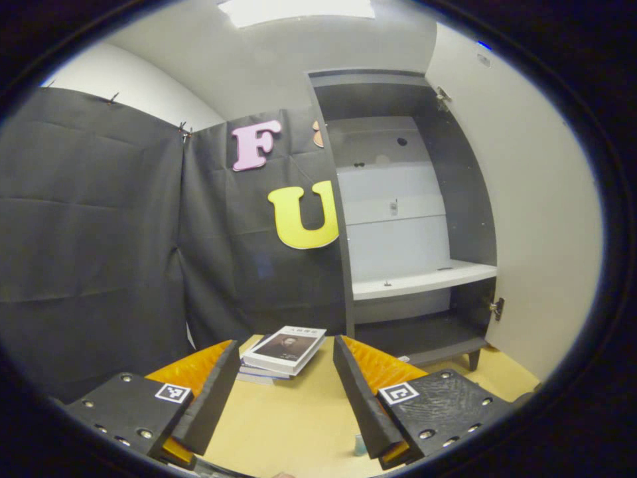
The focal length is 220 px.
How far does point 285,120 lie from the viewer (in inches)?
40.49

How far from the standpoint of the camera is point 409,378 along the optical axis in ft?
0.275

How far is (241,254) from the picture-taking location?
3.143ft

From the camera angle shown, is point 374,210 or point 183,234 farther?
point 183,234

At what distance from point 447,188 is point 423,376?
2.256 ft

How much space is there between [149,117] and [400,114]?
130.8cm

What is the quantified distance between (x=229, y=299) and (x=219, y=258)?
0.239 metres

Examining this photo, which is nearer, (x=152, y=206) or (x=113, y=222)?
(x=113, y=222)

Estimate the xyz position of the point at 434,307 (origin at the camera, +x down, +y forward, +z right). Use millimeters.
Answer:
(264, 636, 418)

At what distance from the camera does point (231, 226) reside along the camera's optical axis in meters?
0.967

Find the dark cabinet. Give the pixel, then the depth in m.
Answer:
(413, 226), 0.661 m

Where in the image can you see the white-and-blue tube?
(359, 444)

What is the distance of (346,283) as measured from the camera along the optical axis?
0.405m

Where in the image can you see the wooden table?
(287, 425)

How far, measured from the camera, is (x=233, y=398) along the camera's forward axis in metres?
0.407

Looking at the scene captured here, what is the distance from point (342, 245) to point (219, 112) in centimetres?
290.0

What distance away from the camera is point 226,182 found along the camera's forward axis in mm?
988

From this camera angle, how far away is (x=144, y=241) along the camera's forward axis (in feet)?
2.364

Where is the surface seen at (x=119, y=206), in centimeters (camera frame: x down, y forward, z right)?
(-16.9, 59.7, -84.3)
